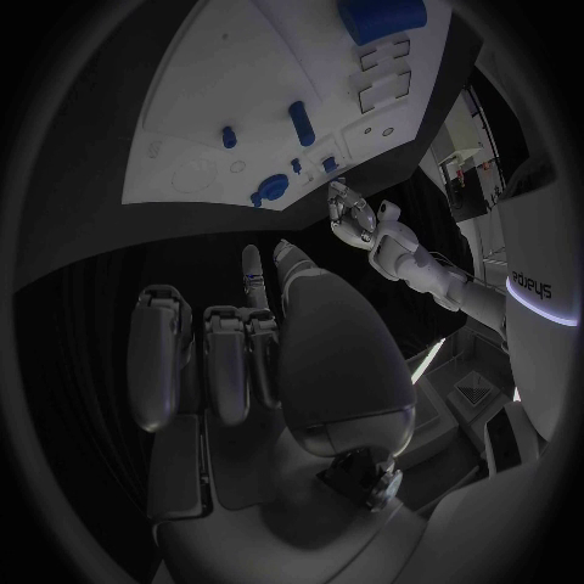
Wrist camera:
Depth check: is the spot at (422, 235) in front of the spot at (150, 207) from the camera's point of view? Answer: nope
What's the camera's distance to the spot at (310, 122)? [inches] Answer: It's 6.6 inches away.
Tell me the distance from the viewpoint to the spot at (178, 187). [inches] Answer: Maybe 7.1 inches.
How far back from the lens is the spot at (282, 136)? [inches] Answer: The camera is 6.4 inches from the spot at (282, 136).
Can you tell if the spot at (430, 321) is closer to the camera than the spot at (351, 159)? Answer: nope
